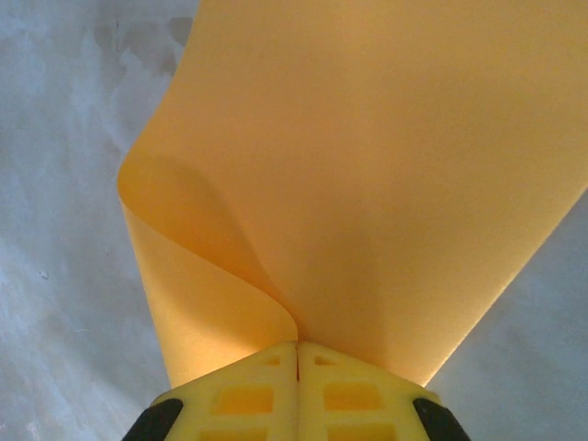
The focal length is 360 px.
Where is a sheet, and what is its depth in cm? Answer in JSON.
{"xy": [367, 184], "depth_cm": 8.0}
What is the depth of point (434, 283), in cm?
7.6
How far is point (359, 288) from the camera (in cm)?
8.4
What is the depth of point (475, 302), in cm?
7.2
